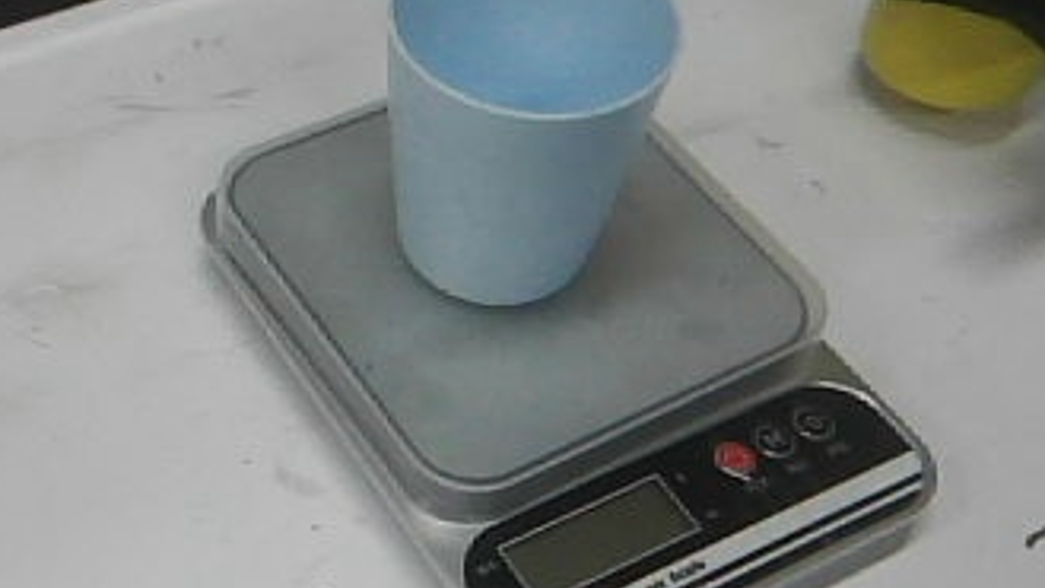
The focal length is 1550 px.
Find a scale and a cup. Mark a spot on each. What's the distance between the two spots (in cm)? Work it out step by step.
Scale: pixel (636, 462), depth ≈ 43.6 cm
Cup: pixel (532, 36), depth ≈ 43.4 cm
Gap in the image plane ≈ 12.2 cm
Depth gap = 43.6 - 43.4 = 0.2 cm
Straight-line distance = sqrt(gap in the image plane^2 + depth gap^2) = sqrt(12.2^2 + 0.2^2) = 12.2 cm
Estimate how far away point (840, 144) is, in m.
0.554
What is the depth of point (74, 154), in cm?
53.2
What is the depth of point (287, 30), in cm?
57.7
